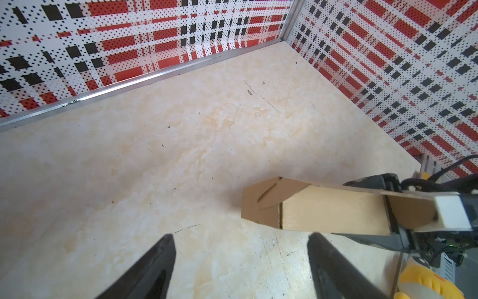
How much space is there between your fingertips and the box at pixel (284,203)? Tell me briefly.
=> About 89mm straight-line.
